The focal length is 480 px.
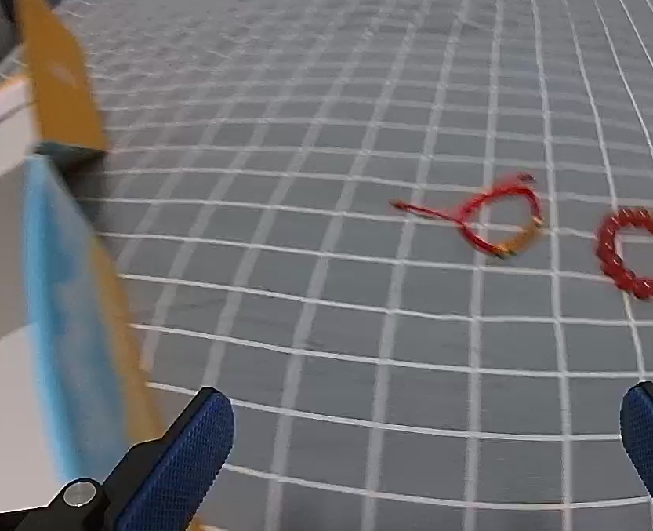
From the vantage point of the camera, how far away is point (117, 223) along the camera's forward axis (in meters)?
0.36

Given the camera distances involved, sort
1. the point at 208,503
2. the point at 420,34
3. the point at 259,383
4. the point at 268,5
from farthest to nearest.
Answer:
the point at 268,5
the point at 420,34
the point at 259,383
the point at 208,503

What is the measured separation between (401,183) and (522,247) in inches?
4.02

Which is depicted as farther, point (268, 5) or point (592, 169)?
point (268, 5)

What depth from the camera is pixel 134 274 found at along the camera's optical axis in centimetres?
32.9

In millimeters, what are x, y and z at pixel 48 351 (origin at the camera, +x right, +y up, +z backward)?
(-109, -32, -163)

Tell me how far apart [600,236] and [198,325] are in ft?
0.89

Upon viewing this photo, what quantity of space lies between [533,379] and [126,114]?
470 mm

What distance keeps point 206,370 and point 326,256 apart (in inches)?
4.16

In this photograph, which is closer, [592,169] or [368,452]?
[368,452]

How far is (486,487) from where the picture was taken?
0.694 ft

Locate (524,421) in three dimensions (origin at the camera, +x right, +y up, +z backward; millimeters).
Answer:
(100, -82, -227)

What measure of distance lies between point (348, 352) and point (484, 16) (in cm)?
47.9

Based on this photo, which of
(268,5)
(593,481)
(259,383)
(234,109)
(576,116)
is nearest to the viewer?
(593,481)

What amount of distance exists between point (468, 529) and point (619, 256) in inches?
7.91

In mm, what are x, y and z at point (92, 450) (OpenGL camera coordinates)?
(-91, -68, -158)

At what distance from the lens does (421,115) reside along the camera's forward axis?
0.40 metres

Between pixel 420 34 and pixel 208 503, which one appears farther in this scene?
pixel 420 34

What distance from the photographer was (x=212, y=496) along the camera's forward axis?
23.3 centimetres

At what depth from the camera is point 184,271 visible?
0.32 meters

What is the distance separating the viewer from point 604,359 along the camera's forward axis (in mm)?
237

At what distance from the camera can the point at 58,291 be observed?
19.7cm

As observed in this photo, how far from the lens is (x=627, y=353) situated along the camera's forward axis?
23.6 centimetres
